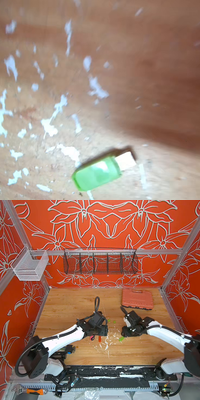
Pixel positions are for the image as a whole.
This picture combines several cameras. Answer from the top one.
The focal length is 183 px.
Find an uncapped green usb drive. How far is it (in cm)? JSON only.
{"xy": [98, 173], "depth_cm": 15.4}
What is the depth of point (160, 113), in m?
0.14
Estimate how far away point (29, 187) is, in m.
0.18
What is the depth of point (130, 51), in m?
0.14
